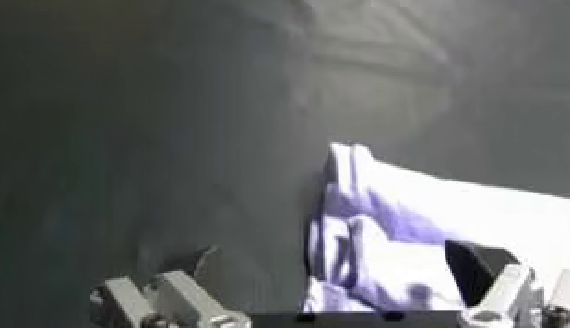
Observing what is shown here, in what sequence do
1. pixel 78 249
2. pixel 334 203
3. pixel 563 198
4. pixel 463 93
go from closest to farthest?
pixel 78 249
pixel 334 203
pixel 563 198
pixel 463 93

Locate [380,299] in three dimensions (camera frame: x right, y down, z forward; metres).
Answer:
(0.041, 0.057, 0.262)

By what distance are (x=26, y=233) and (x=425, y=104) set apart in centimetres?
23.7

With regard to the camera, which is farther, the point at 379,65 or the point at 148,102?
the point at 379,65

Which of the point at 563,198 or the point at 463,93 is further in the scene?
the point at 463,93

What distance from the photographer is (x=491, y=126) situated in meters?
0.365

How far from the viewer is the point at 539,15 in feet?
1.676

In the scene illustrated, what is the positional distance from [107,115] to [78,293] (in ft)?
0.372

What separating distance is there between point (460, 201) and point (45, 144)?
201 mm

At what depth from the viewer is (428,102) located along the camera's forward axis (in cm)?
37.5

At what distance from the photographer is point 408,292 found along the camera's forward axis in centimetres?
26.3

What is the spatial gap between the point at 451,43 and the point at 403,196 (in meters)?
0.203

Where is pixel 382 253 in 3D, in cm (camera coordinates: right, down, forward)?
(4.5, 4.0, 27.6)

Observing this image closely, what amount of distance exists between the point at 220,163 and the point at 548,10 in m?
0.377

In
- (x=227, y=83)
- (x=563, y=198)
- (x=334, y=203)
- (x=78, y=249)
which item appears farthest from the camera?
(x=227, y=83)

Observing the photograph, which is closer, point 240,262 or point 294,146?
point 240,262

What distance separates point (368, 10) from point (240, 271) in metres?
0.280

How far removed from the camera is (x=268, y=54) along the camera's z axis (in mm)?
391

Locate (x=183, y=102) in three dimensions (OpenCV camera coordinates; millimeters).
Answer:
(-55, -35, 336)

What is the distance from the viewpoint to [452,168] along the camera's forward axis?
32.7cm

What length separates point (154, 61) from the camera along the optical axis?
1.190 ft

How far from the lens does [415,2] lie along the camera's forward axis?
0.490 meters

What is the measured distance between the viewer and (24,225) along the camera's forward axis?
253 mm
